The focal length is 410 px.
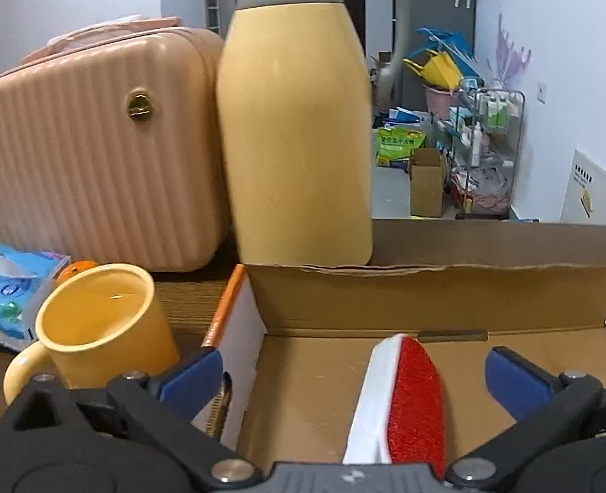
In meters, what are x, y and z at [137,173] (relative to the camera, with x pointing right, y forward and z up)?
(-0.148, 0.345, 0.064)

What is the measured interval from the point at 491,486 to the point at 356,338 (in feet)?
0.890

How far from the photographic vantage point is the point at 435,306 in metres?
0.301

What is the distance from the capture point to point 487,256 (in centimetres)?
41.4

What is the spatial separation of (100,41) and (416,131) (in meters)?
2.413

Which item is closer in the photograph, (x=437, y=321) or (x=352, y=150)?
(x=437, y=321)

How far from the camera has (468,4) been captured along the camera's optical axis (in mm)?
2285

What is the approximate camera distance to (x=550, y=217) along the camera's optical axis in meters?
1.438

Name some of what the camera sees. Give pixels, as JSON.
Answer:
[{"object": "brush", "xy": [401, 405]}]

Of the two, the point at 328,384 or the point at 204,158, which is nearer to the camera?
the point at 328,384

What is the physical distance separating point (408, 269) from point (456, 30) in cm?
274.4

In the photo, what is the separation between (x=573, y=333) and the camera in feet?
0.960

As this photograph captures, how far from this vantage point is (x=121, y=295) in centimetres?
30.5

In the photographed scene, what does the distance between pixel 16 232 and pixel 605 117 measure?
4.761 ft

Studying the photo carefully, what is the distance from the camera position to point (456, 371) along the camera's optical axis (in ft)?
0.922

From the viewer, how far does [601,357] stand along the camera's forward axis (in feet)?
0.870

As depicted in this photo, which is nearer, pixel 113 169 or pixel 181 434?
pixel 181 434

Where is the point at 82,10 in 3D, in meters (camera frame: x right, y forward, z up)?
(-1.529, 2.144, 1.546)
